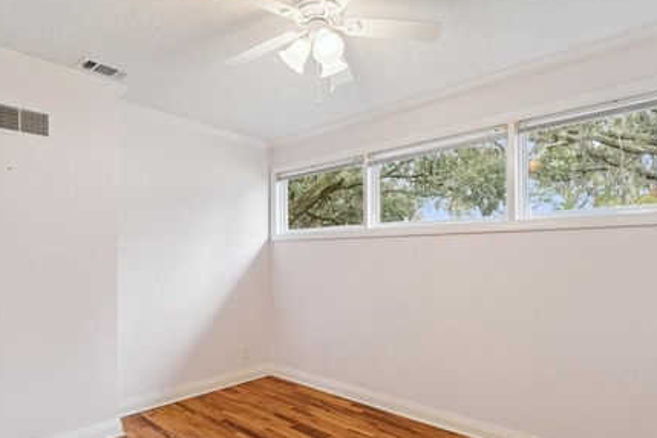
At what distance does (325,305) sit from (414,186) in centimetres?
133

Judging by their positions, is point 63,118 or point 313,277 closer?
point 63,118

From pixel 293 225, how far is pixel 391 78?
193 centimetres

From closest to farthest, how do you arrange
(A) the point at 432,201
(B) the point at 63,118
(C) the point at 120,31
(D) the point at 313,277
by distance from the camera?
(C) the point at 120,31 → (B) the point at 63,118 → (A) the point at 432,201 → (D) the point at 313,277

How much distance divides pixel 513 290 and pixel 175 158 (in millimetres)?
2856

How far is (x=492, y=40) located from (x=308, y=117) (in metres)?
1.64

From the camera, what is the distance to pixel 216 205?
384 centimetres

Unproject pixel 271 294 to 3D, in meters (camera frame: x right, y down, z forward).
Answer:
(-0.59, 0.81, 4.21)

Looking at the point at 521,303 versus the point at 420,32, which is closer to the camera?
the point at 420,32

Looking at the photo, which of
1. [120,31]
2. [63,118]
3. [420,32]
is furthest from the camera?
[63,118]

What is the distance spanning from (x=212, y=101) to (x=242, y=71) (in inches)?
23.8

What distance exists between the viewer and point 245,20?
2.17m

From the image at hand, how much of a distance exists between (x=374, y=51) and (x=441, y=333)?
1.95 meters

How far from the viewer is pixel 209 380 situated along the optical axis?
3.61 m

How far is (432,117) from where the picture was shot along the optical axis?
10.4 feet

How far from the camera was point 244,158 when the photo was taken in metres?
4.14

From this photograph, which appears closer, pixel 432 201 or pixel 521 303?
pixel 521 303

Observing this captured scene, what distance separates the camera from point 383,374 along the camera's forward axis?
3.24 m

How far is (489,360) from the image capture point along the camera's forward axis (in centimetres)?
270

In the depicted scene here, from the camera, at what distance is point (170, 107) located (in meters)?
3.37

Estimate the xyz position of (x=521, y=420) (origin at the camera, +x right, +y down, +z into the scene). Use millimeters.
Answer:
(1235, 1295, 2526)

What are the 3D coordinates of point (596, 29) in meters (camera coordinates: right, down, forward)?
(1.42, -0.99, 2.28)

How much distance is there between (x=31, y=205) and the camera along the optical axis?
2.49 meters
